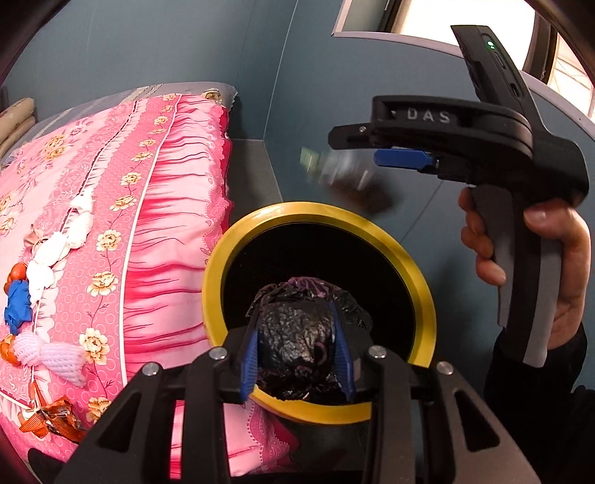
Q: Would you say point (104, 304) sits under 50 cm away from the camera? Return a boolean.
A: true
Q: Would you say point (480, 223) sits under 5.4 cm away from the camera? Return a boolean.
A: false
Q: Would you say point (296, 92) sits under 51 cm away from the camera? Return a boolean.
A: false
Q: Would you say point (458, 257) sits under 10 cm away from the camera? Return a boolean.
A: false
Q: Would you say point (199, 301) sits under 10 cm away from the camera? Return a boolean.
A: false
Q: Would you say point (424, 309) sits under 10 cm away from the camera? Return a boolean.
A: false
Q: Estimate the camera's range to point (244, 428).
A: I'd estimate 19.9 cm.
